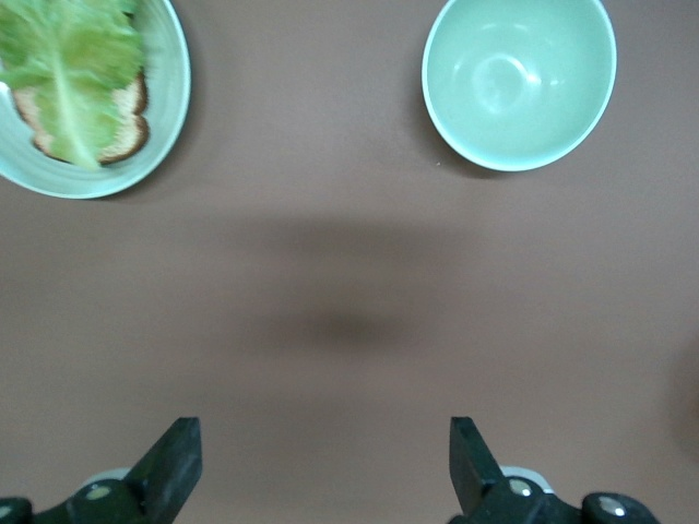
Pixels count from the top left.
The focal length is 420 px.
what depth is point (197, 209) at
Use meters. 0.367 m
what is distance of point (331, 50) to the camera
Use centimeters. 33.8 cm
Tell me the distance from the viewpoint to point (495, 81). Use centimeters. 33.1 cm
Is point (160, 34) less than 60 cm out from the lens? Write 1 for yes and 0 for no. 1
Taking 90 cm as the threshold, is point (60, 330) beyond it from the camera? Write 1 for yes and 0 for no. 0
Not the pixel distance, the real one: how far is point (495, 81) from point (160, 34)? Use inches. 10.4 in
